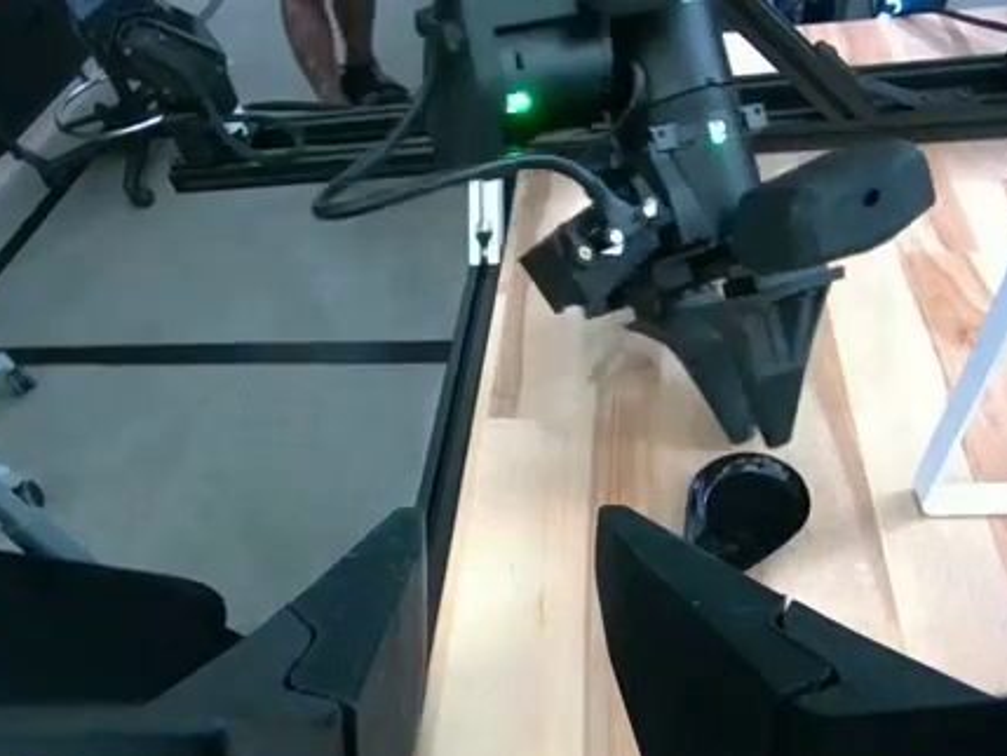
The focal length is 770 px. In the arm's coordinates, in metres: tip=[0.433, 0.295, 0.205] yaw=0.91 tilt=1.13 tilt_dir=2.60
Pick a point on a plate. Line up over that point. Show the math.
Plate: at (747, 503)
Where the gripper would land: below the image
Error right in the image ≈ 0.069 m
Error up in the image ≈ 0.135 m
Image right, in the arm's axes = (cos(yaw), sin(yaw)) = (cos(0.91), sin(0.91)) = (0.614, 0.790)
Image up, in the arm's axes = (-sin(yaw), cos(yaw)) = (-0.790, 0.614)
Move = error right × image right + error up × image up = 0.069 × (0.614, 0.790) + 0.135 × (-0.790, 0.614) = (-0.064, 0.137) m
Target = tip + move = (0.433, 0.295) + (-0.064, 0.137) = (0.369, 0.432) m
Distance to move = √((-0.064)² + 0.137²) = 0.151 m
Lined up before moving (within 0.02 m)? 0.151 ≥ 0.02, so no
